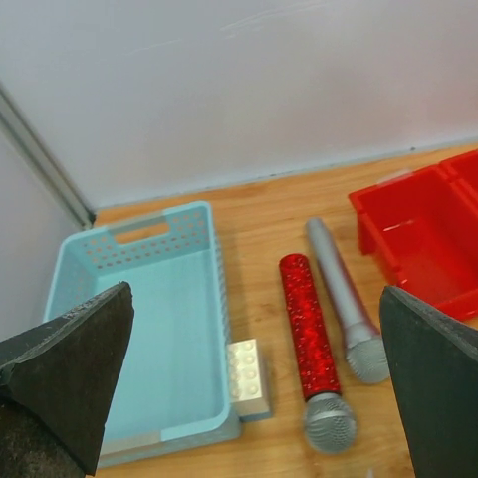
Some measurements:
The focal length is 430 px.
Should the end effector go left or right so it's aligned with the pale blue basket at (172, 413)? left
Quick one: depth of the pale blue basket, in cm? 48cm
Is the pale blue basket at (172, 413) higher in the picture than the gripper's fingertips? no
